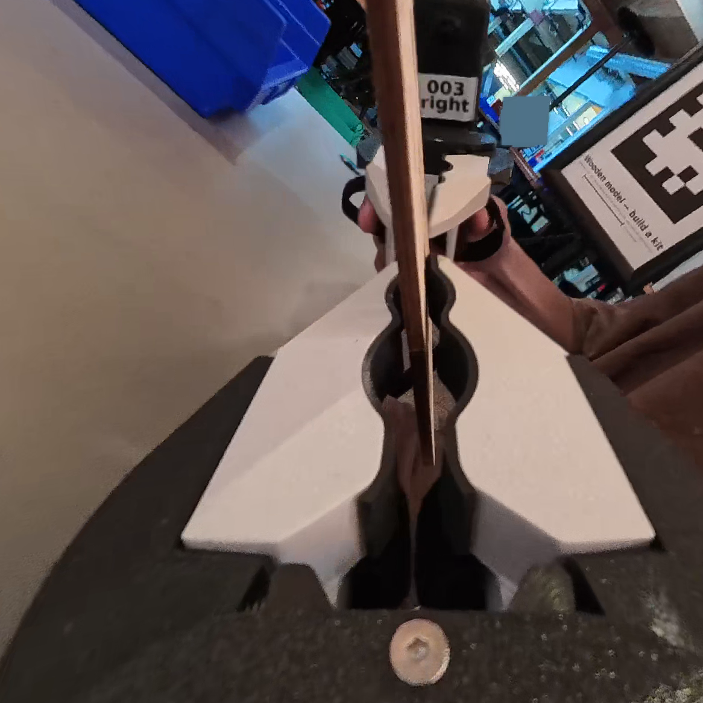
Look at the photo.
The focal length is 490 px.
Taking depth into account, the point at <90, 410> and the point at <700, 139> are 66.6 cm apart.
The 3D distance between the point at <626, 500> and the point at <475, 546> comes to 2.4 cm.
The real-world distance between the point at <647, 215> and the point at <321, 110> is approximately 202.6 cm.
The point at <700, 139> lies at roughly 51.0 cm from the camera.
The distance from the camera to the point at <90, 410> comes out to 19.7 cm.
Along the camera's viewing axis, the point at <321, 110> is 224.6 cm out.
The point at <647, 215> is at a depth of 53.7 cm.
Checking the point at <223, 96> against the point at <475, 546>, the farther from the camera turns out to be the point at <223, 96>.
